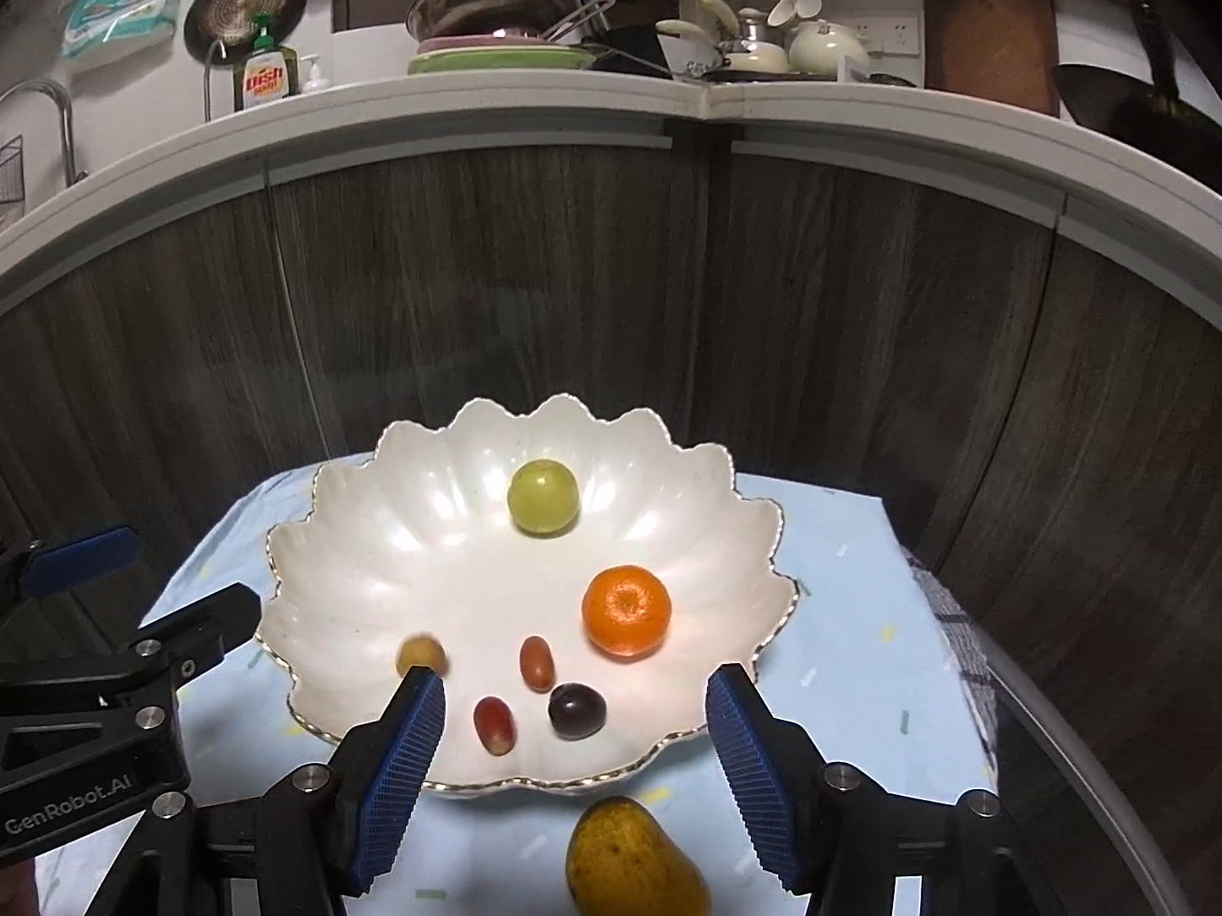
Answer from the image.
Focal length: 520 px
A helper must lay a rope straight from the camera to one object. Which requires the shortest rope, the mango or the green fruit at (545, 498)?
the mango
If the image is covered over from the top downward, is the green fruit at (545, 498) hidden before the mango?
yes
